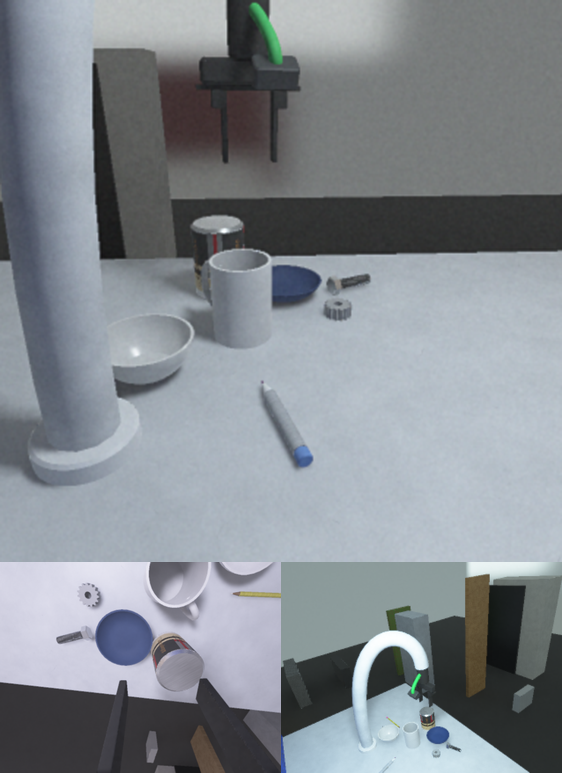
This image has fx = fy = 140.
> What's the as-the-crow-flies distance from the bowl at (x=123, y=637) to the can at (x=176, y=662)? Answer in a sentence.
From the bowl at (x=123, y=637) to the can at (x=176, y=662) it is 13.6 centimeters.
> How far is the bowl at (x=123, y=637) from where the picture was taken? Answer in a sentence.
The distance between the lens and the bowl at (x=123, y=637) is 28.8 centimeters.
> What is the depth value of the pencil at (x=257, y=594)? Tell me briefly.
The depth of the pencil at (x=257, y=594) is 25.1 centimeters.
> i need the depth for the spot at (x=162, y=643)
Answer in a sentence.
The estimated depth of the spot at (x=162, y=643) from the camera is 23.8 centimeters.
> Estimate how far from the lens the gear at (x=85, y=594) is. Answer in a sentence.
The distance between the camera and the gear at (x=85, y=594) comes out to 24.2 centimeters.
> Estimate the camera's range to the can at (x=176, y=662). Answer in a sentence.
Seen from the camera, the can at (x=176, y=662) lies at a depth of 19.9 centimeters.
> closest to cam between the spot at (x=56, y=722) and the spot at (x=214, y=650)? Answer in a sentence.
Depth-wise, of the spot at (x=56, y=722) and the spot at (x=214, y=650), the nearer is the spot at (x=214, y=650).
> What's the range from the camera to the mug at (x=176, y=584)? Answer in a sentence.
The photo places the mug at (x=176, y=584) at a depth of 24.4 centimeters.
